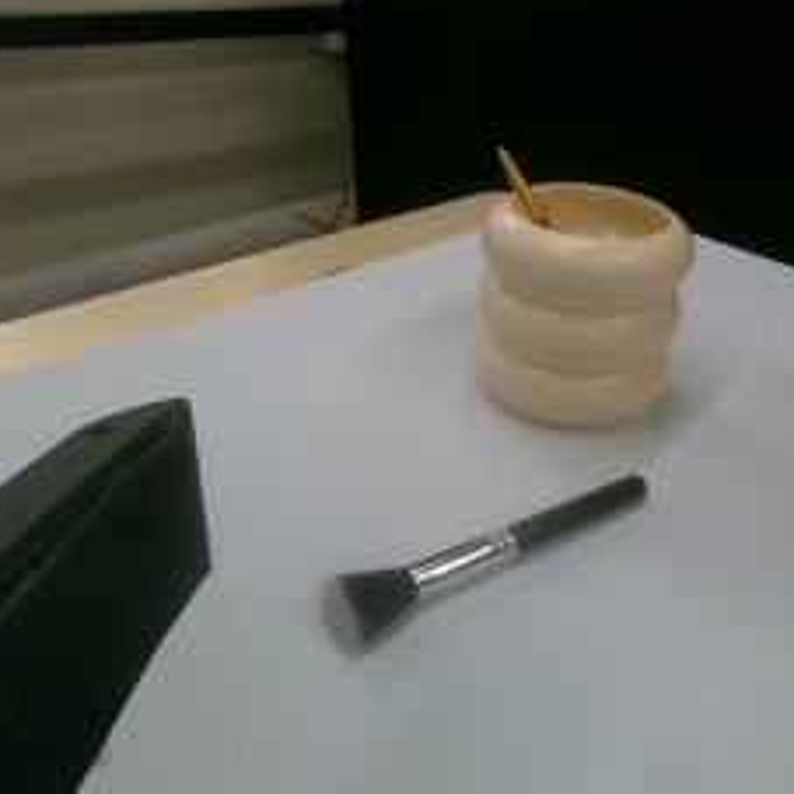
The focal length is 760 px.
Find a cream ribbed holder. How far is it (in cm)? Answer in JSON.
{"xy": [585, 278], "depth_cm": 33.2}
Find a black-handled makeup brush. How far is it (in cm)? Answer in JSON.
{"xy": [372, 599], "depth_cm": 25.7}
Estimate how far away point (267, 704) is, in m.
0.24
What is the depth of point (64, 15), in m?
0.96
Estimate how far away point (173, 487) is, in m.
0.08
